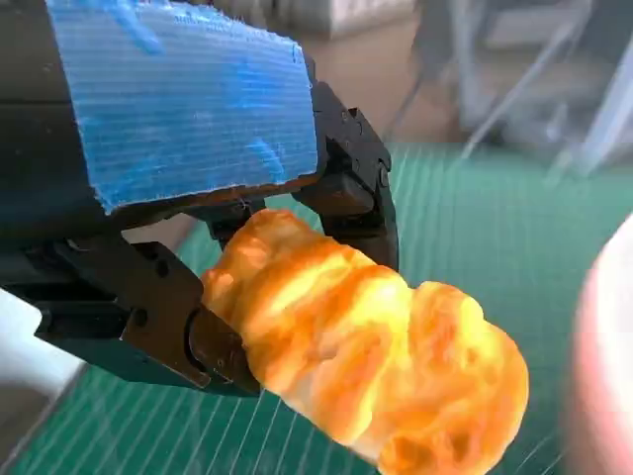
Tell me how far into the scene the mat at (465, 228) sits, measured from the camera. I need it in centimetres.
Approximately 27.0 centimetres.
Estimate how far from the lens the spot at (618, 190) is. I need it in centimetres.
That's 29.0 centimetres.
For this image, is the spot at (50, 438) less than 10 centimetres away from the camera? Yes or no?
no
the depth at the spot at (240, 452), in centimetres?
About 17.2 centimetres.
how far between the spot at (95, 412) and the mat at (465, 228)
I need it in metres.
Straight line: 0.246 metres.
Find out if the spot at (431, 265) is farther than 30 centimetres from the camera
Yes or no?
no
